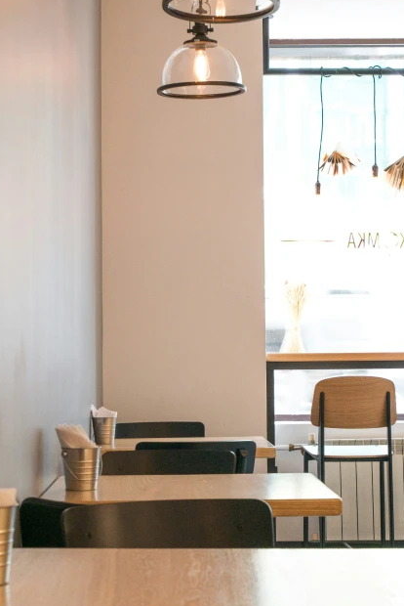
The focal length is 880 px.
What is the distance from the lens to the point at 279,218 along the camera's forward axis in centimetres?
588

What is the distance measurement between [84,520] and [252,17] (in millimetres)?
1271

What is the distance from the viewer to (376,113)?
587cm

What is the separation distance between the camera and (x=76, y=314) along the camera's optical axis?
3419 millimetres

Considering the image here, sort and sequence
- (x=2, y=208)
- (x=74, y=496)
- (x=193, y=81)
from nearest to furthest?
(x=2, y=208)
(x=74, y=496)
(x=193, y=81)

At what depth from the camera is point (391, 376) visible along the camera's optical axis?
5284 millimetres

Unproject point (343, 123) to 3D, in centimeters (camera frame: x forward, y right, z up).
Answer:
(588, 94, 120)

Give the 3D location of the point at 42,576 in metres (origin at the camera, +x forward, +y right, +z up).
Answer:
(1.41, -0.26, -0.44)

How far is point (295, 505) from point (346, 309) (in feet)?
12.3

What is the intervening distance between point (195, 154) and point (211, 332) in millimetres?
985

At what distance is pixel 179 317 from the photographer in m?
4.82

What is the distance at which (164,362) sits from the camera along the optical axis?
189 inches

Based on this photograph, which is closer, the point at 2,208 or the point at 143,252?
the point at 2,208

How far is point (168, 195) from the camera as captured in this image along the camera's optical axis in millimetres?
4834

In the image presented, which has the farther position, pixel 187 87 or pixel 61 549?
pixel 187 87

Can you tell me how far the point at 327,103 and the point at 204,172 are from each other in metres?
1.44

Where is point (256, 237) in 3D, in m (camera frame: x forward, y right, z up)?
(4.85, 0.30, 0.36)

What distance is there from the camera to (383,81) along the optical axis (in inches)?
230

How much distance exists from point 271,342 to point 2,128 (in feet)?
12.7

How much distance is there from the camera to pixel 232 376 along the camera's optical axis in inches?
189

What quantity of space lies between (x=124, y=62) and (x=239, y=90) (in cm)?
212

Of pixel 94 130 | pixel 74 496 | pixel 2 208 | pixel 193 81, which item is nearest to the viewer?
pixel 2 208

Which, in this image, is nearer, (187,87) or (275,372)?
(187,87)
